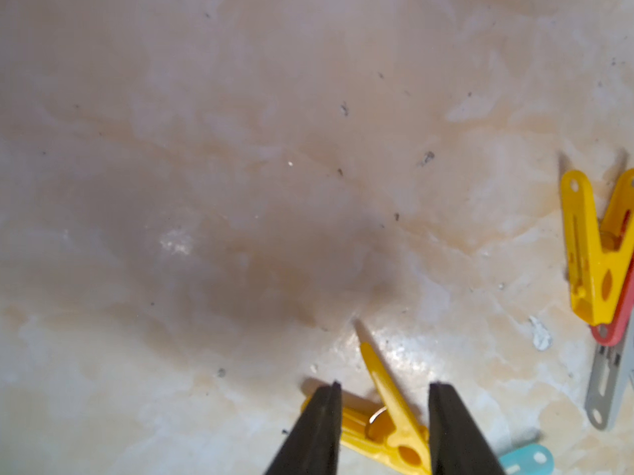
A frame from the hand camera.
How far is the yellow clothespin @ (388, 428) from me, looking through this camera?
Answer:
12.5 centimeters
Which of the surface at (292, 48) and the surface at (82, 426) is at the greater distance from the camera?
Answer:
the surface at (82, 426)
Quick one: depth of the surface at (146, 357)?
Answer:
12.2 centimeters
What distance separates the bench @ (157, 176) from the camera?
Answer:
10.8 centimeters
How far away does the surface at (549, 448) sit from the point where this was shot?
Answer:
13.8 centimeters
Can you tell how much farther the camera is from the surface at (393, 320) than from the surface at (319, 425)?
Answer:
4.1 centimeters
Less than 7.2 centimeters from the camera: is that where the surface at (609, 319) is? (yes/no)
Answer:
no
